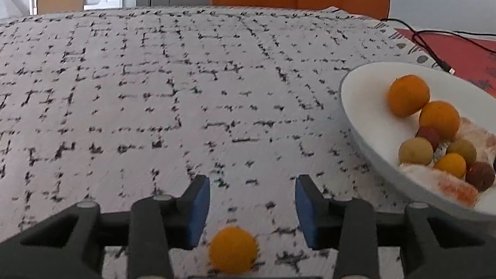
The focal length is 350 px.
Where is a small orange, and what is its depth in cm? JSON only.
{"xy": [234, 250], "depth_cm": 15.8}
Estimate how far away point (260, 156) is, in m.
0.244
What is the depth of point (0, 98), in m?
0.248
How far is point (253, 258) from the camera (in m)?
0.163
